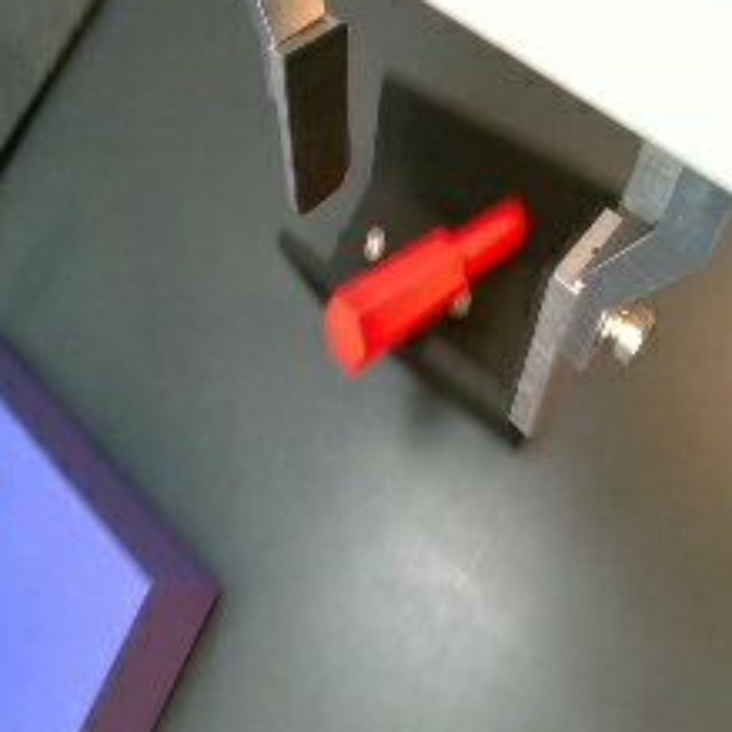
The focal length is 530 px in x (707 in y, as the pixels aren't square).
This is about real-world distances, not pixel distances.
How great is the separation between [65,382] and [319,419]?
171 mm

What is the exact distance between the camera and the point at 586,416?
0.739 feet

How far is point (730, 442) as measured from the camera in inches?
8.08

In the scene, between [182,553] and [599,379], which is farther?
[182,553]

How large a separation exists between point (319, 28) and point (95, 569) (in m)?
0.182

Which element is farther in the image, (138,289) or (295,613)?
(138,289)

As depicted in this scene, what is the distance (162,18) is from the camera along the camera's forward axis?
0.379 m

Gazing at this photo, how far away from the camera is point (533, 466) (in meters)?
0.227

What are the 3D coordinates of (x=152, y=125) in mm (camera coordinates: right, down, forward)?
(-143, -121, 355)

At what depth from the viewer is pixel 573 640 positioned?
8.09 inches

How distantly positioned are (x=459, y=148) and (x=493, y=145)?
1.7cm

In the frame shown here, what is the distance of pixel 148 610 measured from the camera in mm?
214

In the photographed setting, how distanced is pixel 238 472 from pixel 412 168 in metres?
0.146

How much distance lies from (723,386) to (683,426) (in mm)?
21

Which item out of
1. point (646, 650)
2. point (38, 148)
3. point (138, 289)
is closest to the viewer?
point (646, 650)

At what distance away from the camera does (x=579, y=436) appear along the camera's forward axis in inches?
8.83

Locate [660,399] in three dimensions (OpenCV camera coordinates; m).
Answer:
(0.125, 0.011, 0.218)

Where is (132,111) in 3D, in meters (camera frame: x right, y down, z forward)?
(-0.160, -0.131, 0.365)

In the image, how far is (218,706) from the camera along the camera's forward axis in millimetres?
244

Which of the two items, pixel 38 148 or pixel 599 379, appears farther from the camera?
pixel 38 148

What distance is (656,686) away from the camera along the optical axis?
0.632 feet

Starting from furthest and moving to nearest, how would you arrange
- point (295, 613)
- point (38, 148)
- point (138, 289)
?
point (38, 148) > point (138, 289) > point (295, 613)

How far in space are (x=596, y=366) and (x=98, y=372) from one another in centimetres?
27.7
